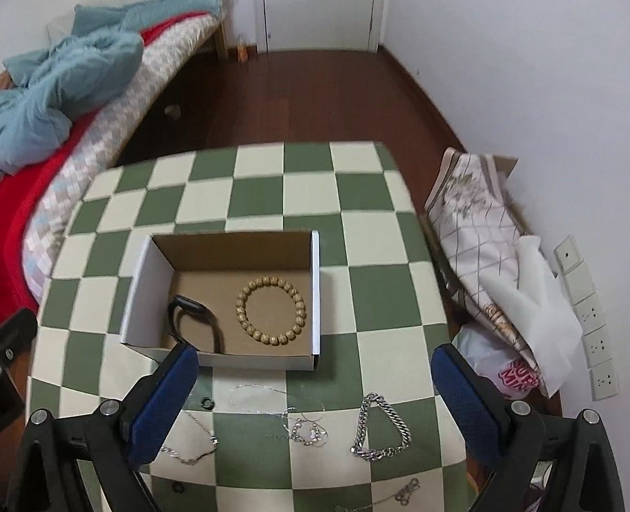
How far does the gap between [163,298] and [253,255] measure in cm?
11.8

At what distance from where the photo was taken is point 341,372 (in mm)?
276

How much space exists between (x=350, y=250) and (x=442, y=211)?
457 mm

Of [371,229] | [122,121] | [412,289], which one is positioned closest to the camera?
[412,289]

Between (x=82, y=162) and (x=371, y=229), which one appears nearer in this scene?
(x=371, y=229)

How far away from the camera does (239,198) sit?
1.300ft

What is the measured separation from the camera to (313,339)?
22.3cm

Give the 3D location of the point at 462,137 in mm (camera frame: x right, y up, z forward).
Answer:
(646, 524, 1081)

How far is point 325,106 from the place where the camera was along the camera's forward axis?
135.6 centimetres

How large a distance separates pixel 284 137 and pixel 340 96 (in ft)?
1.643

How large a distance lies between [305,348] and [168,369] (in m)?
0.217

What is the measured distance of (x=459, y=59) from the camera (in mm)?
938

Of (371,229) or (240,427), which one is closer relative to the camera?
(240,427)

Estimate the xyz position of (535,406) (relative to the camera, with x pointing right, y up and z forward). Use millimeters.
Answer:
(668, -447, 593)

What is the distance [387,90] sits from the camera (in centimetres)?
150.5

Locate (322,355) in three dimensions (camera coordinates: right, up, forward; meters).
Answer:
(0.008, -0.102, 0.286)

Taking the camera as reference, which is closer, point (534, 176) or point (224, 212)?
point (224, 212)

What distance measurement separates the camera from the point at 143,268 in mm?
259

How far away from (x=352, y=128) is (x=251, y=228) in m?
1.080

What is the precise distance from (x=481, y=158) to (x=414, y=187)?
15.78 inches

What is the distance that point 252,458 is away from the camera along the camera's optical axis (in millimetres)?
227

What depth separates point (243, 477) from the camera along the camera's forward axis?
0.215m

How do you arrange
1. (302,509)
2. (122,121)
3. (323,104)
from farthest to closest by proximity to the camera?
(323,104), (122,121), (302,509)
